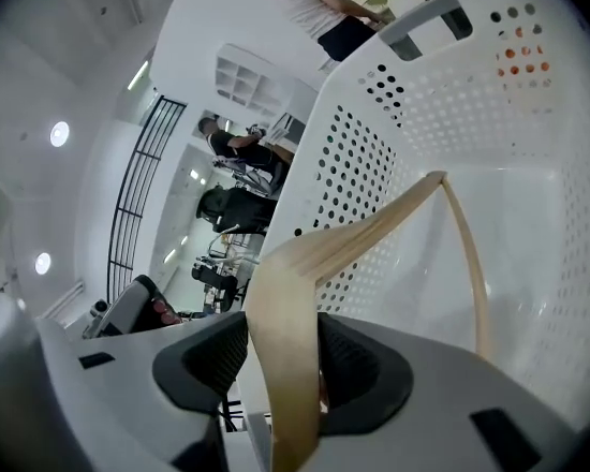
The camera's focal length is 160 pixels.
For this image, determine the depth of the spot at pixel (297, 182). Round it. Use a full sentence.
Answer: Along the camera's viewing axis, the spot at pixel (297, 182) is 16 cm out.
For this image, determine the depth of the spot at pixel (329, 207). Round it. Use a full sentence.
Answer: Along the camera's viewing axis, the spot at pixel (329, 207) is 18 cm out.
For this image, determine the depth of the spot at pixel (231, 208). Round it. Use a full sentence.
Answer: Along the camera's viewing axis, the spot at pixel (231, 208) is 103 cm out.
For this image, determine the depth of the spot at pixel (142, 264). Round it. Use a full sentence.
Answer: Along the camera's viewing axis, the spot at pixel (142, 264) is 322 cm out.
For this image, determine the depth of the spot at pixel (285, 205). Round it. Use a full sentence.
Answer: Along the camera's viewing axis, the spot at pixel (285, 205) is 16 cm out.
